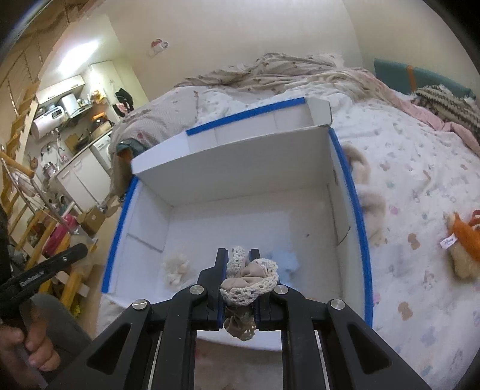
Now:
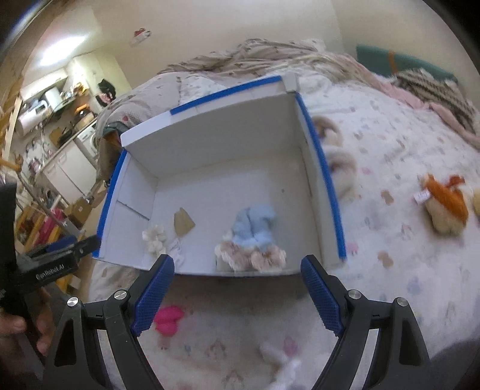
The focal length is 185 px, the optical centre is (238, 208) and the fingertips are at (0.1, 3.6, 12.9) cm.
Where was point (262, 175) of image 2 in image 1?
[285, 215]
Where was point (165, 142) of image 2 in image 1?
[181, 172]
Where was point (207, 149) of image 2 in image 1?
[228, 183]
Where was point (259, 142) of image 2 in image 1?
[285, 178]
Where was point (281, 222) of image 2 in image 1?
[304, 271]
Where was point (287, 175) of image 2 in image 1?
[312, 217]
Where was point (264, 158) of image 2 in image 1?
[288, 195]
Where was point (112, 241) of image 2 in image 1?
[122, 276]
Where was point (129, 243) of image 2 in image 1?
[140, 277]
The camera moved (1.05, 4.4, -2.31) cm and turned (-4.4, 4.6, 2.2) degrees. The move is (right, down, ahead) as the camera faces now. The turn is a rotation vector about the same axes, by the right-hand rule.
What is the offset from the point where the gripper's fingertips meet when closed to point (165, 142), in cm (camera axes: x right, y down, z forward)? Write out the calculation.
In image 1: (181, 172)
Lens distortion: too large to triangulate
Depth: about 30.2 cm
Right of the camera: about -13.3 cm
Down from the camera: about -12.0 cm
From the fingertips = (right, down, depth) - fingertips = (-13.3, -12.0, 30.2) - (0.1, 3.6, 12.9) = (-13.4, -15.6, 17.3) cm
Between the fingers? no
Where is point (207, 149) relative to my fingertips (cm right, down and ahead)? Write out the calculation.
In image 1: (228, 183)
Lens distortion: too large to triangulate
Depth: about 32.6 cm
Right of the camera: about -5.7 cm
Down from the camera: about -10.8 cm
From the fingertips = (right, down, depth) - fingertips = (-5.7, -10.8, 32.6) - (0.1, 3.6, 12.9) = (-5.8, -14.4, 19.7) cm
Between the fingers? no
